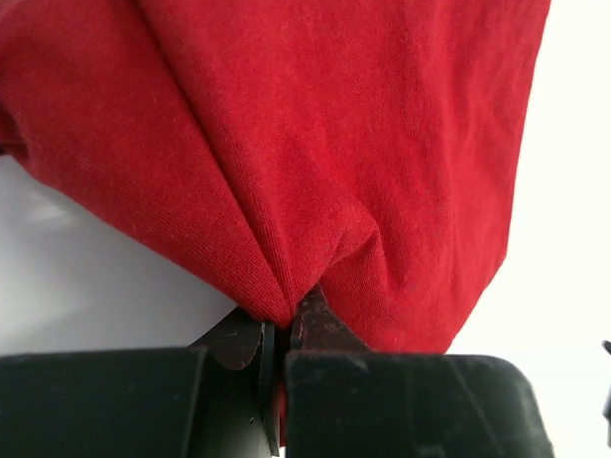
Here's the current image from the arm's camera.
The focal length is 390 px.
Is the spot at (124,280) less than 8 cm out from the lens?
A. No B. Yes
A
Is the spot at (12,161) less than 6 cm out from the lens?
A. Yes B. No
B
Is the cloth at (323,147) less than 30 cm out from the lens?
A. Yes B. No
A
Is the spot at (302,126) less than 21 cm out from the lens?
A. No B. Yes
B
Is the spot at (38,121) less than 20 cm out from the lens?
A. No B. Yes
B
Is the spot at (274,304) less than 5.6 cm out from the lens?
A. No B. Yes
A
